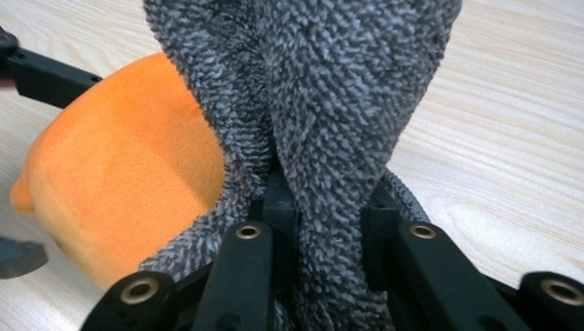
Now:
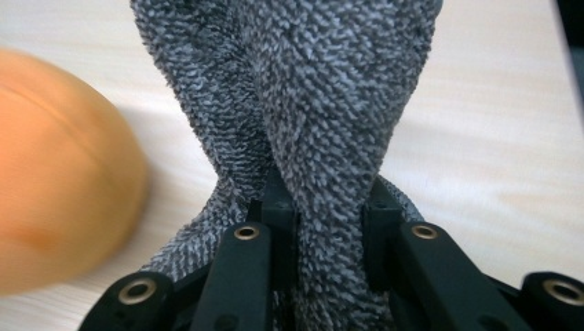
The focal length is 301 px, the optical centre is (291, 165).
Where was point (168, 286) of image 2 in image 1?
on the gripper
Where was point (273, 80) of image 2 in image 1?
moved
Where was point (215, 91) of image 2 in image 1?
moved
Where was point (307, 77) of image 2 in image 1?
moved
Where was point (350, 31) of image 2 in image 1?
moved
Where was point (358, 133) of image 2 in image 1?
moved
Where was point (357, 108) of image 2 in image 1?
moved
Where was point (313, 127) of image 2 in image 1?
moved
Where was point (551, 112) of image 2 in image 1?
out of view
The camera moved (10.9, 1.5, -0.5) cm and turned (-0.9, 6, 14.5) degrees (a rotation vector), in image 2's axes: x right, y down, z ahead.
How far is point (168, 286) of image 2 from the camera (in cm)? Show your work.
In image 1: it moves with the camera, so can't triangulate
Depth by eye: about 6.0 cm
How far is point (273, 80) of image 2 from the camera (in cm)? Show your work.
In image 1: it moved, so can't triangulate
Depth by eye: about 7.1 cm
